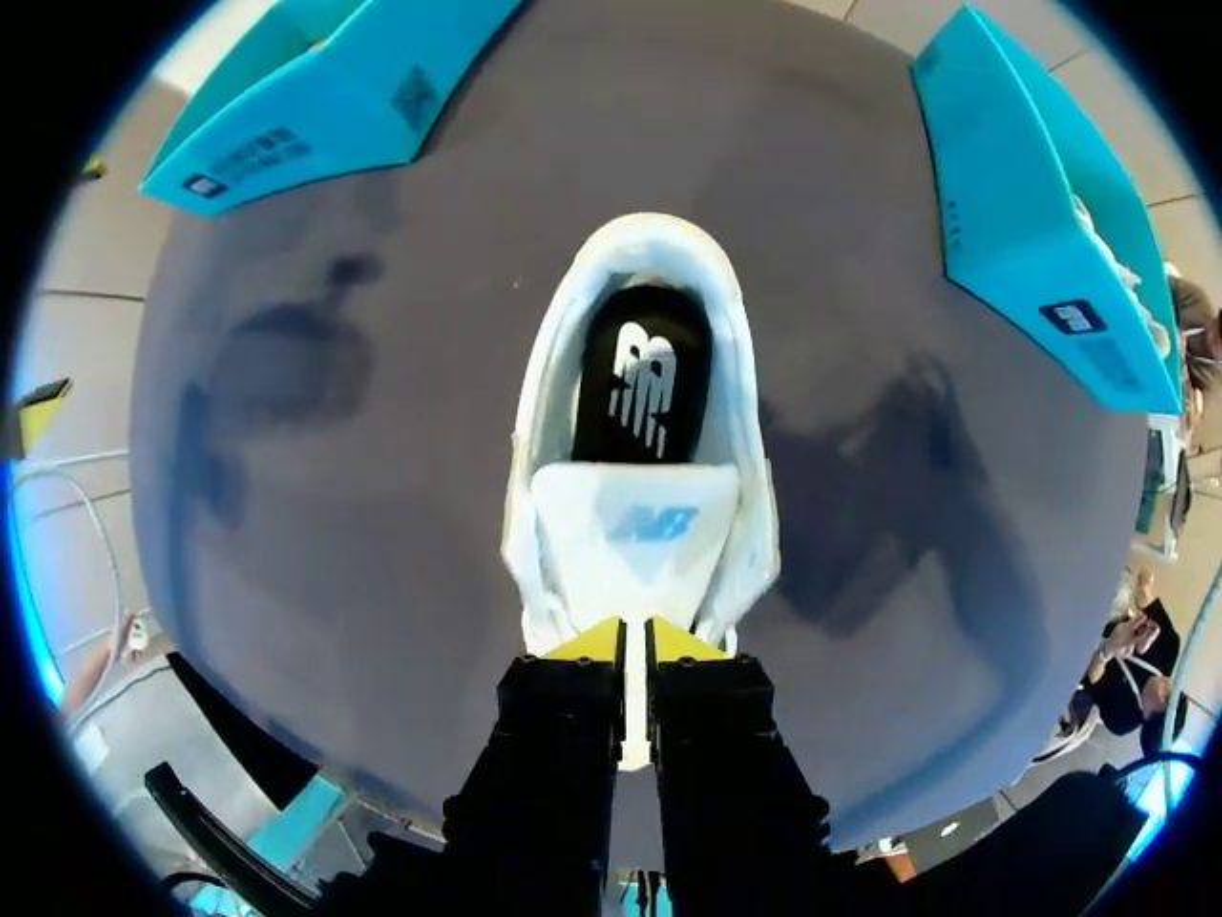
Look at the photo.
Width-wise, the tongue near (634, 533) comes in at 5.5cm.
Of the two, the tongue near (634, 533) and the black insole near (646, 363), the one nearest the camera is the tongue.
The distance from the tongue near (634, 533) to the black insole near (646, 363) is 8.8cm.
